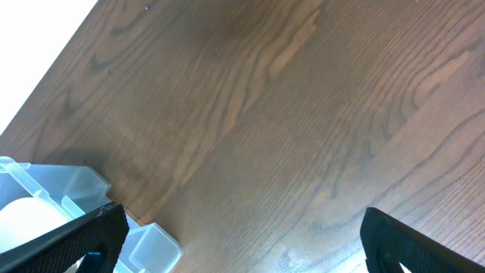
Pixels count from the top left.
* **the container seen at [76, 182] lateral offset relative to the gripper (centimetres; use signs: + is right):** -26
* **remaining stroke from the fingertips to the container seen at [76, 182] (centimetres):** 24
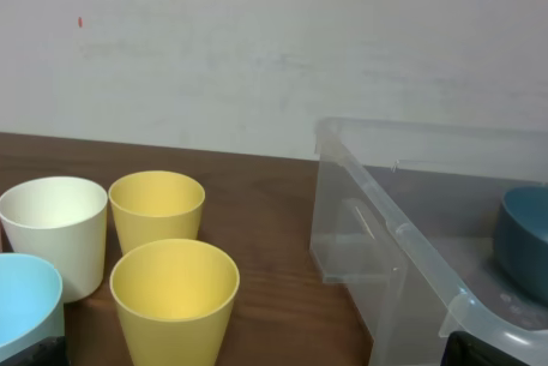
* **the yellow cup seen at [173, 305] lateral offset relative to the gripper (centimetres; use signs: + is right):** -5
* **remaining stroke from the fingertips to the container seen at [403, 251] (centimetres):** 12
